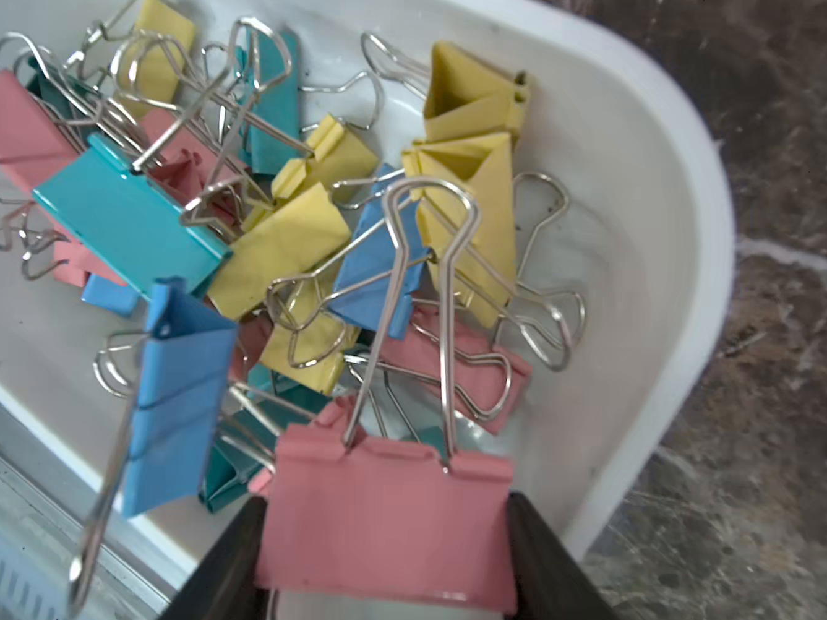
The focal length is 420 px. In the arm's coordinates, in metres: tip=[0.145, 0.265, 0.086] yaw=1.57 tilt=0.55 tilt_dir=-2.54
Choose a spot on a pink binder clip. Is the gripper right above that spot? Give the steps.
Pink binder clip: at (388, 542)
Spot straight below the gripper: (382, 520)
Gap right in the image ≈ 0.006 m
Gap up in the image ≈ 0.005 m (as if seen from straight overhead; perspective puts the point's pixel below the landing spot)
Image right, in the arm's axes = (cos(yaw), sin(yaw)) = (cos(1.57), sin(1.57)) = (0.001, 1.000)
Image up, in the arm's axes = (-sin(yaw), cos(yaw)) = (-1.000, 0.001)
Move = gap right × image right + gap up × image up = 0.006 × (0.001, 1.000) + 0.005 × (-1.000, 0.001) = (-0.005, 0.006) m
Target = tip + move = (0.145, 0.265) + (-0.005, 0.006) = (0.140, 0.271) m
Length of the move = √((-0.005)² + 0.006²) = 0.008 m
Lined up (within 0.02 m)? 0.008 < 0.02, so yes
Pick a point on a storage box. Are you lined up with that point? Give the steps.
Storage box: at (677, 181)
Spot straight below the gripper: (382, 520)
Gap right in the image ≈ 0.058 m
Gap up in the image ≈ 0.070 m
Image right, in the arm's axes = (cos(yaw), sin(yaw)) = (cos(1.57), sin(1.57)) = (0.001, 1.000)
Image up, in the arm's axes = (-sin(yaw), cos(yaw)) = (-1.000, 0.001)
Move = gap right × image right + gap up × image up = 0.058 × (0.001, 1.000) + 0.070 × (-1.000, 0.001) = (-0.070, 0.058) m
Target = tip + move = (0.145, 0.265) + (-0.070, 0.058) = (0.075, 0.323) m
Length of the move = √((-0.070)² + 0.058²) = 0.091 m
Lined up (within 0.02 m)? 0.091 ≥ 0.02, so no
